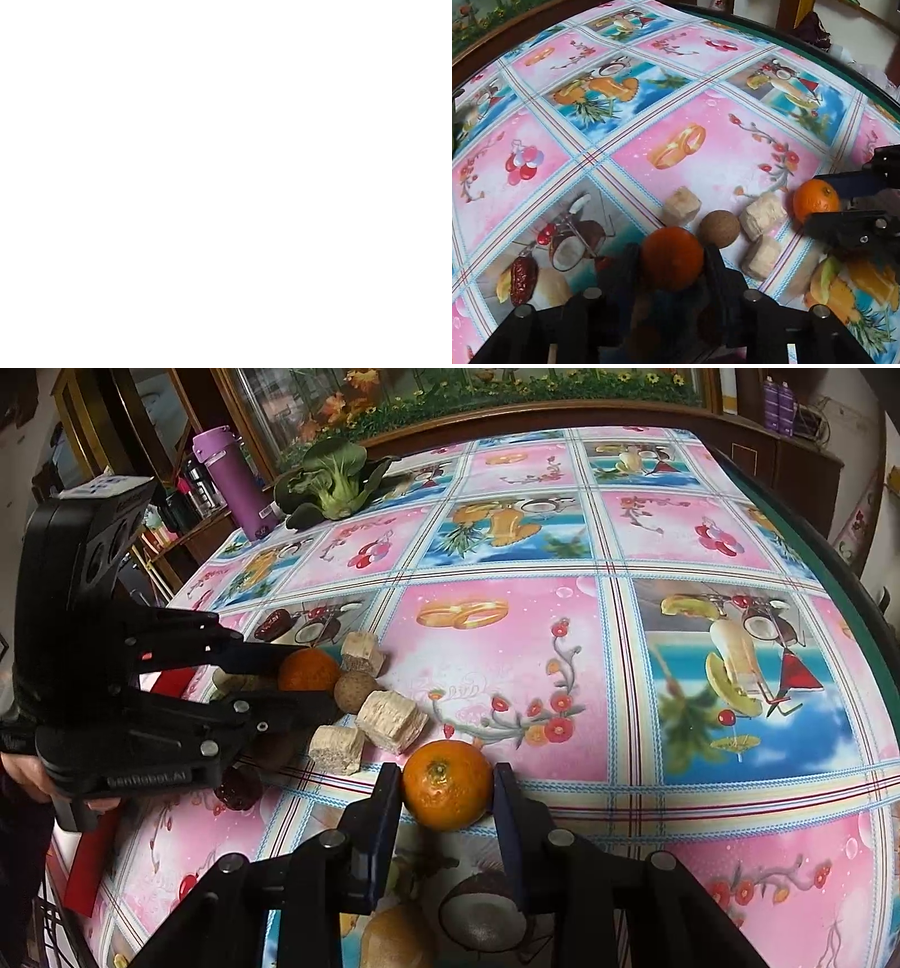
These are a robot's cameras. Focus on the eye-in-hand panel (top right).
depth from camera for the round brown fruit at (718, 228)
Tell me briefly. Along the camera's viewing axis, the round brown fruit at (718, 228) is 4.7 inches out.
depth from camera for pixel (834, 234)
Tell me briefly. Along the camera's viewing axis, pixel (834, 234) is 4.2 inches out.
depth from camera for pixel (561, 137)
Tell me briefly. Along the camera's viewing axis, pixel (561, 137) is 7.0 inches out.
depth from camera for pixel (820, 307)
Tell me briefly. Along the camera's viewing axis, pixel (820, 307) is 2.5 inches out.
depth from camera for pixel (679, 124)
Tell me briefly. Along the camera's viewing axis, pixel (679, 124) is 7.2 inches out.
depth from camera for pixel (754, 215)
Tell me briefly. Along the camera's viewing axis, pixel (754, 215) is 4.6 inches out.
